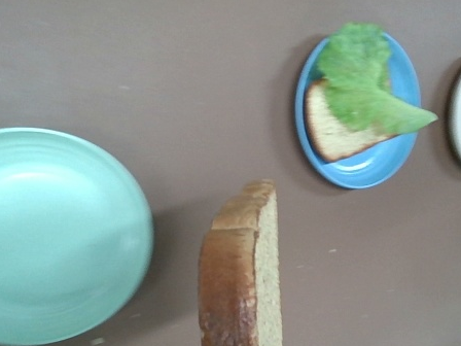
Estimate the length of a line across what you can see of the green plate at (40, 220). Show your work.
Real size ≈ 20.0 cm
Edge pixels: (41, 130), (41, 343)
Size in the image = 343 - 130 = 213 px
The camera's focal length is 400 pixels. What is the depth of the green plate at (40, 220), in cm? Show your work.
Depth = focal length · real size / size in the image = 400 · 20.0 / 213 = 37.6 cm
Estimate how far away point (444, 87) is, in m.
0.596
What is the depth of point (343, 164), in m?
0.524
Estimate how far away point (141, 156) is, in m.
0.413
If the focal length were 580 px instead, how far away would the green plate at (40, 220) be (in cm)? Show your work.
Depth = focal length · real size / size in the image = 580 · 20.0 / 213 = 54.5 cm
